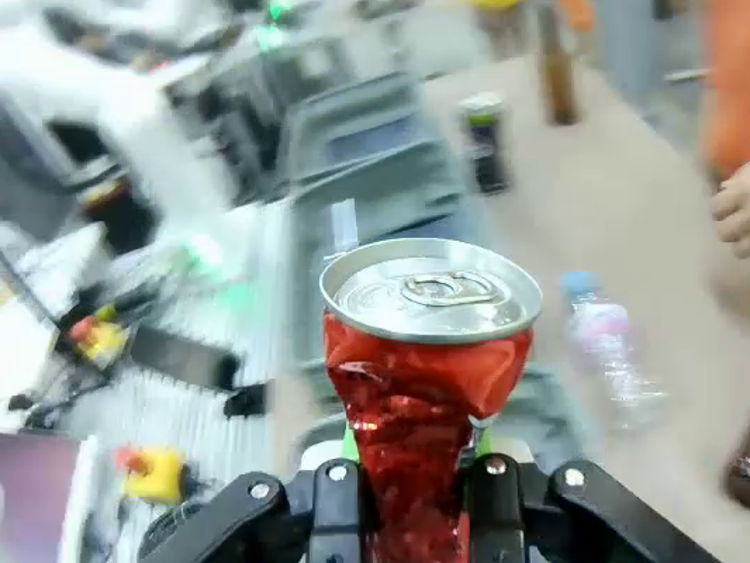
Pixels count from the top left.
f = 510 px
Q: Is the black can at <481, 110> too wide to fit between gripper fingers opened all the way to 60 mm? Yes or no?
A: No.
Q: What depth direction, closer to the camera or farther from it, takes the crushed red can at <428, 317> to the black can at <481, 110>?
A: Farther.
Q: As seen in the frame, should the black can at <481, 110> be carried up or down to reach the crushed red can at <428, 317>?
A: Down.
